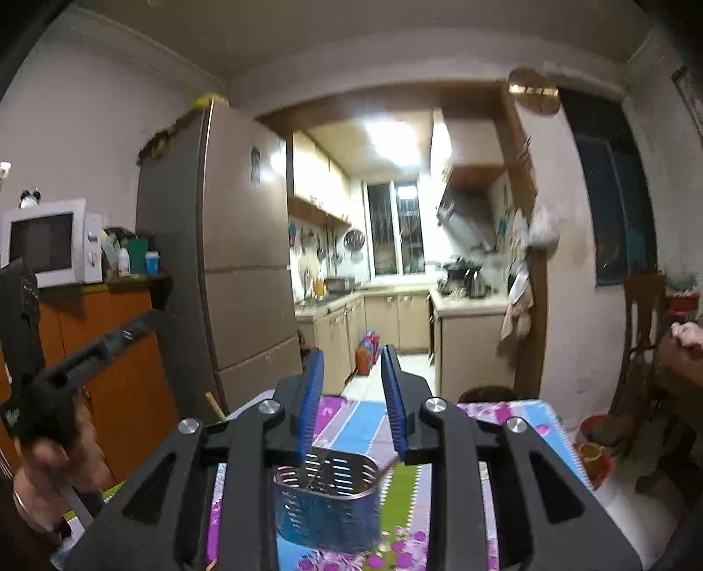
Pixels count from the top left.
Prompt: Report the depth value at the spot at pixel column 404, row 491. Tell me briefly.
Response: 0.334m.

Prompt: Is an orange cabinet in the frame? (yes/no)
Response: yes

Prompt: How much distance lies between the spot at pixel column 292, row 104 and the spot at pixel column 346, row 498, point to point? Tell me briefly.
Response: Looks like 1.848m.

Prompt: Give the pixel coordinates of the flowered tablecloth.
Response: column 351, row 421

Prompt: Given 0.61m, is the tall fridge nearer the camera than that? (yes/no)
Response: no

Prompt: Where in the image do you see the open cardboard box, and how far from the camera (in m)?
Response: I don't see the open cardboard box anywhere in the frame.

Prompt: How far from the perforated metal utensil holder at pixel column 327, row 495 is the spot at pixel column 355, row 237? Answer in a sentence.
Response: My estimate is 3.464m.

